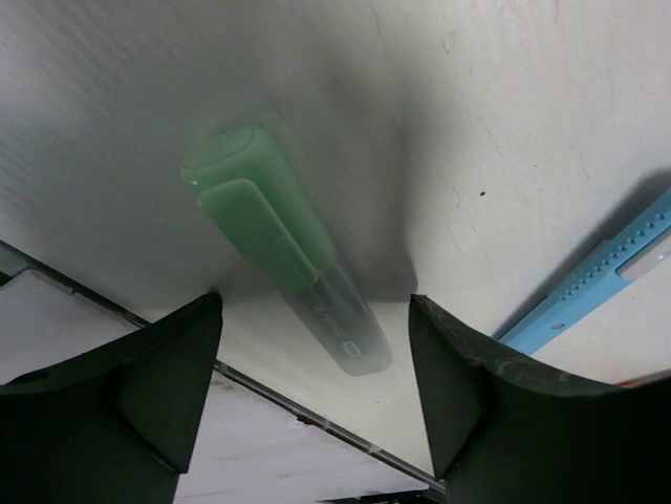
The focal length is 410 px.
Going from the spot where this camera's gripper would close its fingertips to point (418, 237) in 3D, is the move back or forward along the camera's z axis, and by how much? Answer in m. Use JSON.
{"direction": "back", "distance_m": 0.021}

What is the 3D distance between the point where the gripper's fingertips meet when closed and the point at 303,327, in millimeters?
20

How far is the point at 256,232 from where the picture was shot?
99 mm

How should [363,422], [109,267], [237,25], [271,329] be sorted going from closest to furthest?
[237,25] → [109,267] → [271,329] → [363,422]

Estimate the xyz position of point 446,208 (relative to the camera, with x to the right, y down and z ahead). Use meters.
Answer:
(0.034, -0.014, 0.119)

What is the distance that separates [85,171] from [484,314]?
0.478 ft

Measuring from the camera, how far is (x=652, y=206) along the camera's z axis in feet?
0.374

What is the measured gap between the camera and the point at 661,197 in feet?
0.367

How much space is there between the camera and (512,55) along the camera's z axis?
87 mm

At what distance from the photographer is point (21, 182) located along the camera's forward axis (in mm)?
105

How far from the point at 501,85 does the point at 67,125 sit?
9.9 centimetres

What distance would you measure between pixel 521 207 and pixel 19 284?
0.515 ft

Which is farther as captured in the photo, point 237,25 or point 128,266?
point 128,266

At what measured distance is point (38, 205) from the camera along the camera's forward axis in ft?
0.363

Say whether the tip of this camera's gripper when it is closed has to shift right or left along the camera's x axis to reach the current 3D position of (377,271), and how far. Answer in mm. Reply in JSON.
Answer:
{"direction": "right", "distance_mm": 22}

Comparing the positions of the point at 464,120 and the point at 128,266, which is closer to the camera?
the point at 464,120

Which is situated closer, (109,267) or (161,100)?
(161,100)

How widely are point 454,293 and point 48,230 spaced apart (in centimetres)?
13.4

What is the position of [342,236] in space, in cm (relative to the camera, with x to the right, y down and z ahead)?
(0.4, -0.6, 12.6)

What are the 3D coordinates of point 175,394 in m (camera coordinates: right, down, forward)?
(-0.039, 0.035, 0.104)

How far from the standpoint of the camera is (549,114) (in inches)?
3.85

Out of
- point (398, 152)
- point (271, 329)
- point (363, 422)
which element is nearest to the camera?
point (398, 152)

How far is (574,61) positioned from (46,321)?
0.176 meters

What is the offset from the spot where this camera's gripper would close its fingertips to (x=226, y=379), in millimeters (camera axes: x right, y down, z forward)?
(-41, 40, 40)

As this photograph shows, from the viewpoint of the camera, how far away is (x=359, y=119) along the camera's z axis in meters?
0.096

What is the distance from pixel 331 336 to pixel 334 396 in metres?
0.089

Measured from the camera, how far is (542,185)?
4.50 inches
